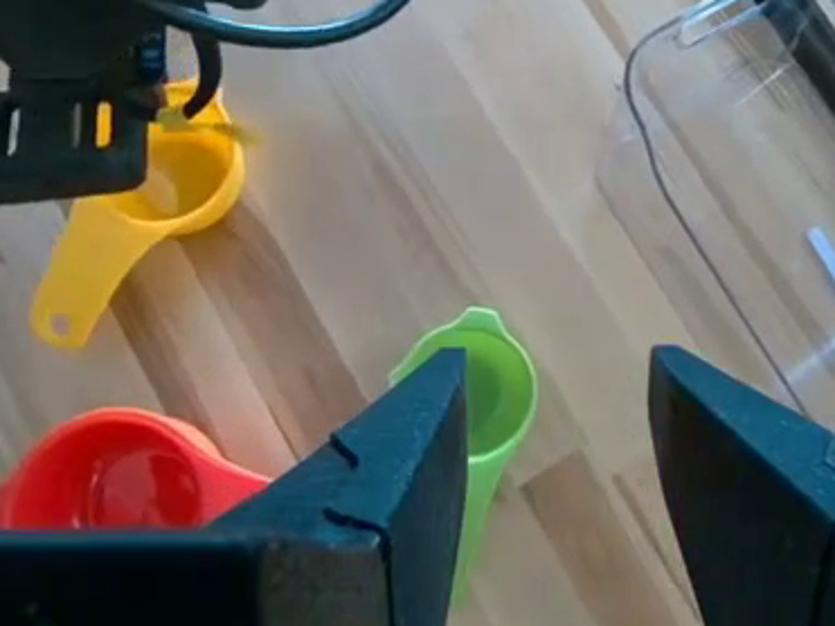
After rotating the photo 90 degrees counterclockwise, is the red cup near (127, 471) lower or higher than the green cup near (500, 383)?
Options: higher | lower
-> lower
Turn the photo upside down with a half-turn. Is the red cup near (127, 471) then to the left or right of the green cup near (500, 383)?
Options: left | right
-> right
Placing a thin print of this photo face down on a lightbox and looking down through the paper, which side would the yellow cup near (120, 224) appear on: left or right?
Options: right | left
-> right
